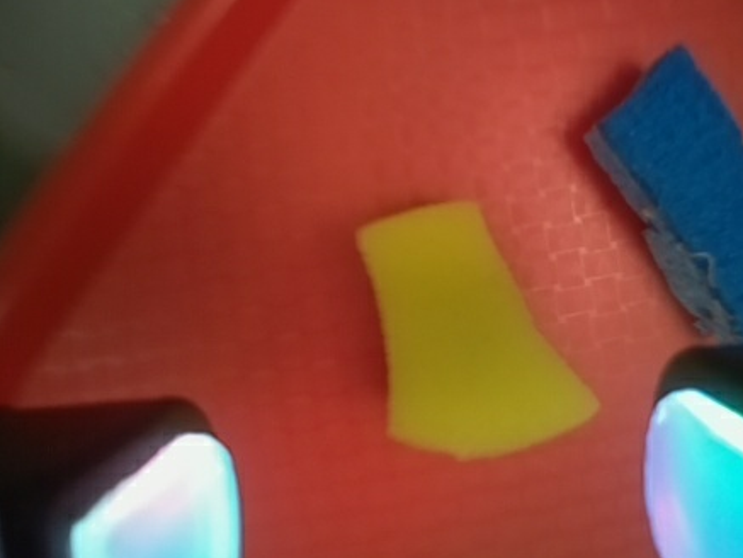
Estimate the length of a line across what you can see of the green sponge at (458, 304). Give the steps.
Physical size ≈ 5.1 cm
Opposite edges: (428, 205), (504, 453)
Apparent size = √((504 - 428)² + (453 - 205)²) = 259 px
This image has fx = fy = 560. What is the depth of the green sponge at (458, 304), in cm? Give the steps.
Depth = focal length · physical size / apparent size = 560 · 5.1 / 259 = 11.0 cm
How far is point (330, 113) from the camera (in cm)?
13.3
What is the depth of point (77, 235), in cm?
11.9
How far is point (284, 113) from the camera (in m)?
0.13
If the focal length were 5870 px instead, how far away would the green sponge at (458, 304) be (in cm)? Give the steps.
Depth = focal length · physical size / apparent size = 5870 · 5.1 / 259 = 115.6 cm
